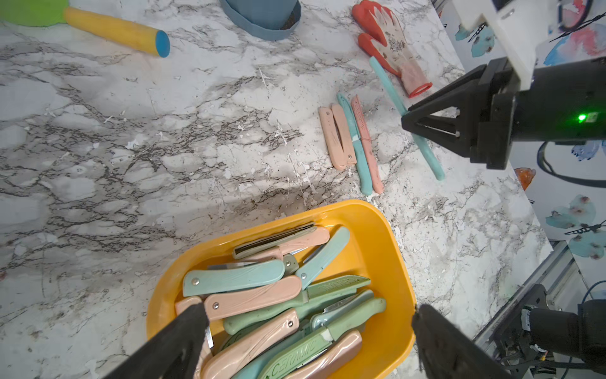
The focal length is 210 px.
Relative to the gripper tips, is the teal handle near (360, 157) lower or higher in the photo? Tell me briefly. In the photo, the teal handle near (360, 157) appears higher than the gripper tips.
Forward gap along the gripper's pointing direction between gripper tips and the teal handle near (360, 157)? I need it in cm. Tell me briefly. About 26.9 cm along the axis.
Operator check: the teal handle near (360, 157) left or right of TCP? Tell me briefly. The teal handle near (360, 157)? right.
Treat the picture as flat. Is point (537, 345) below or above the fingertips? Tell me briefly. Point (537, 345) appears below the fingertips in the picture.
